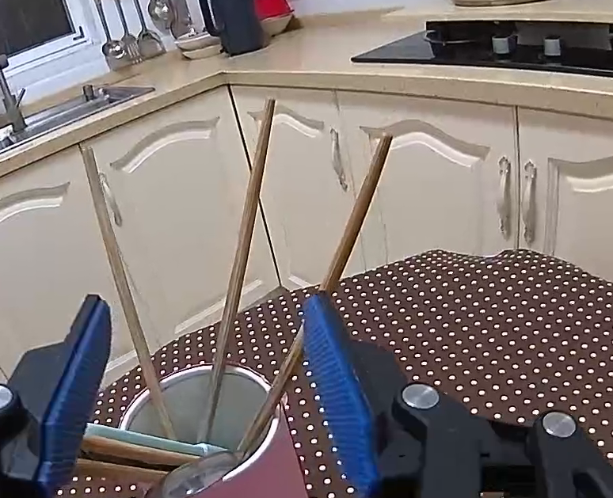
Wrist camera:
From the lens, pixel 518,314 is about 38.2 cm away.
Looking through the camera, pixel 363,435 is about 7.8 cm away.
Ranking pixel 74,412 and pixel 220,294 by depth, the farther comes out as pixel 220,294.
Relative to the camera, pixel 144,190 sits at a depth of 114.8 cm.
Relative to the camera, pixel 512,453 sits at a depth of 7.5 cm.
